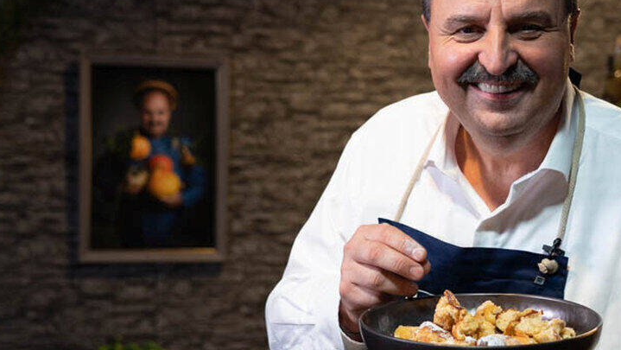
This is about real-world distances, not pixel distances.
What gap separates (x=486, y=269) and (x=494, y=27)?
374 mm

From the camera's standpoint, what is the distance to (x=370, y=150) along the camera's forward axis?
1504mm

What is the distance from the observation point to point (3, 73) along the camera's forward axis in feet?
12.8

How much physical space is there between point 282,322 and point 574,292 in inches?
19.0

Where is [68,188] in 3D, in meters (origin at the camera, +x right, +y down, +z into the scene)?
(-1.11, 0.06, 3.99)

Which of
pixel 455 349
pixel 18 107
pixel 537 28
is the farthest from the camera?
pixel 18 107

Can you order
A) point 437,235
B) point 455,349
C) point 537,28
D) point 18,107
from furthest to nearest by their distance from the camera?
1. point 18,107
2. point 437,235
3. point 537,28
4. point 455,349

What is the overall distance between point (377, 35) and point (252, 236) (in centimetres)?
118

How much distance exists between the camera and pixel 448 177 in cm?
137

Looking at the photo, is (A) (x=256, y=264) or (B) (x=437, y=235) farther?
(A) (x=256, y=264)

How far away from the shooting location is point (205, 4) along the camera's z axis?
161 inches

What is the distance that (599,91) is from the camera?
4.45m

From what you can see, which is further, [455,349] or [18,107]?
[18,107]

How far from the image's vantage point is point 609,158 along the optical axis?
1301 mm

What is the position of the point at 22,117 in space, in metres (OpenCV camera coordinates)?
(-1.30, -0.26, 3.94)

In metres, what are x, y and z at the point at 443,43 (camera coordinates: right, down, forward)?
(0.19, -0.19, 1.22)

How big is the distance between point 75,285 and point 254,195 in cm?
92

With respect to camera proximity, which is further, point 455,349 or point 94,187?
point 94,187

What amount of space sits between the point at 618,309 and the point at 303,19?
3129 millimetres

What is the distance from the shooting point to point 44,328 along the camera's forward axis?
13.0 feet

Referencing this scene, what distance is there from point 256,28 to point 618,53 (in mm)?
1901

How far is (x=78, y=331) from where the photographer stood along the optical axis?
3997mm

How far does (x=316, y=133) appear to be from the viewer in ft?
13.7
